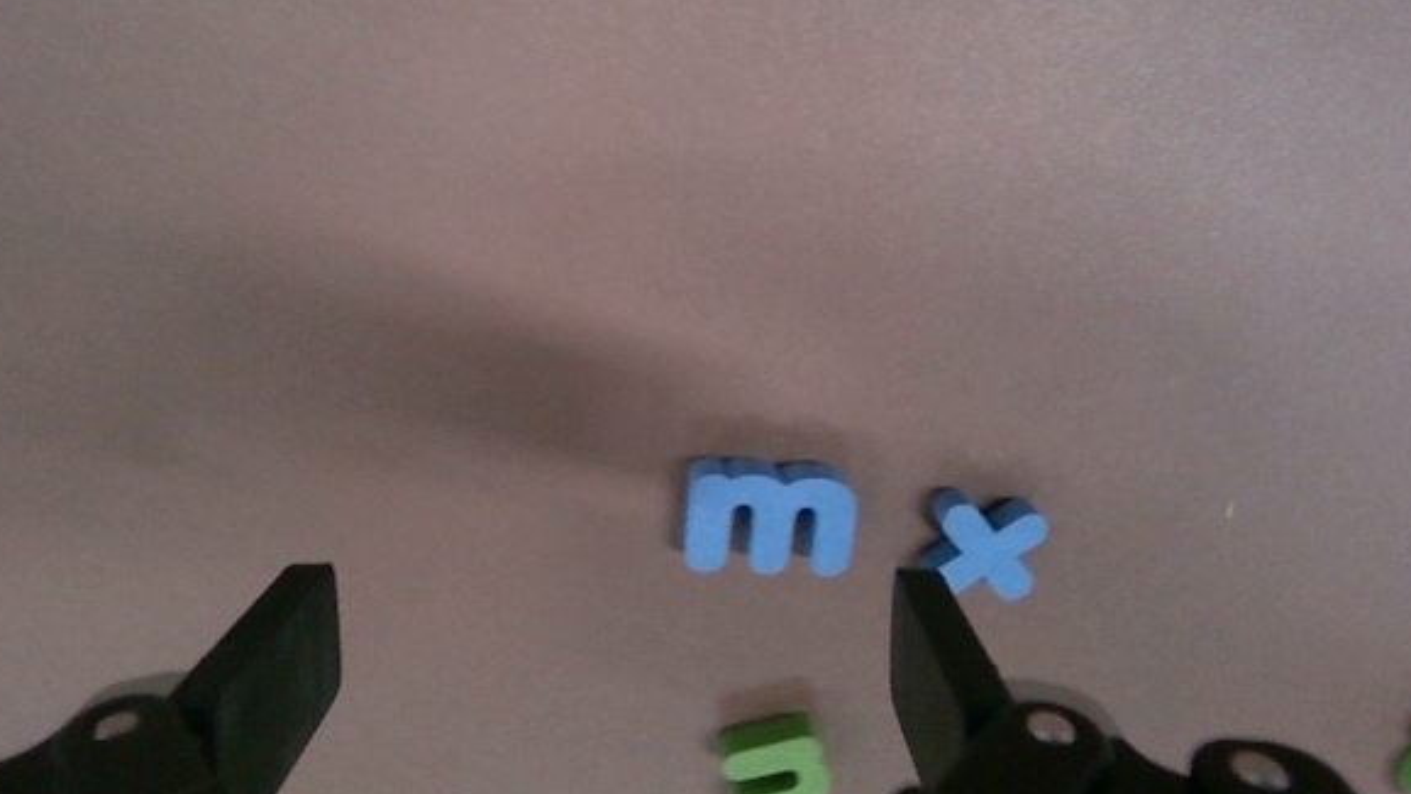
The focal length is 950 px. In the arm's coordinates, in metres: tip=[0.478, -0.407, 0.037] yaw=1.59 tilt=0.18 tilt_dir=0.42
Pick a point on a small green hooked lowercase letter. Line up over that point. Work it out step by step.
Small green hooked lowercase letter: pixel (777, 773)
Going straight down, the gripper lands at: (612, 495)
Offset right in the image ~ 0.038 m
Offset up in the image ~ -0.077 m
Image right, in the arm's axes = (cos(yaw), sin(yaw)) = (cos(1.59), sin(1.59)) = (-0.019, 1.000)
Image up, in the arm's axes = (-sin(yaw), cos(yaw)) = (-1.000, -0.019)
Move = offset right * image right + offset up * image up = 0.038 * (-0.019, 1.000) + (-0.077) * (-1.000, -0.019) = (0.076, 0.039) m
Target = tip + move = (0.478, -0.407) + (0.076, 0.039) = (0.554, -0.368) m
Length of the move = sqrt(0.076**2 + 0.039**2) = 0.085 m
Lined up before moving (within 0.02 m)? 0.085 >= 0.02, so no
